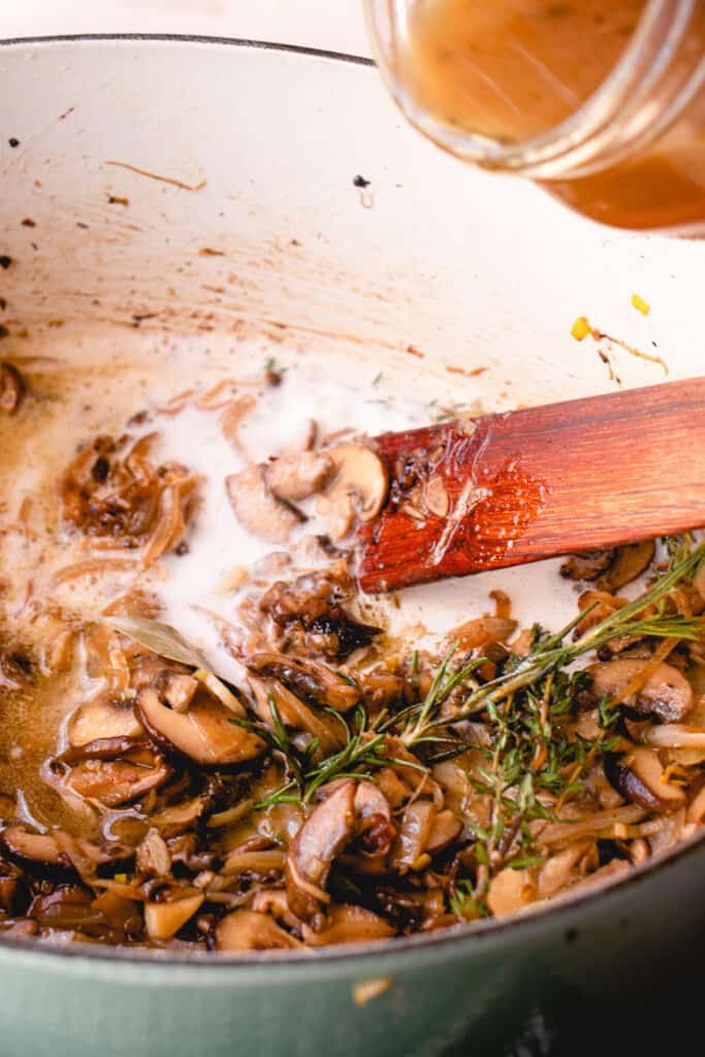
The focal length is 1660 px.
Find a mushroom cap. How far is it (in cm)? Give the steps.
Pixel: (197, 731)
Edge pixels: (138, 708), (259, 753)
Size in the image = √((259 − 138)² + (753 − 708)²) = 129 px
True size ≈ 4.1 cm
Depth = focal length × true size / size in the image = 1660 × 4.1 / 129 = 52.8 cm
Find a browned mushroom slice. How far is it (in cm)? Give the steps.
Pixel: (319, 852)
Edge pixels: (297, 917), (347, 779)
Size in the image = √((347 − 297)² + (917 − 779)²) = 147 px
True size ≈ 4.2 cm
Depth = focal length × true size / size in the image = 1660 × 4.2 / 147 = 47.4 cm
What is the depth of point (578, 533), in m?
0.547
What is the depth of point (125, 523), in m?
0.603
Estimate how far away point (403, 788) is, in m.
0.503
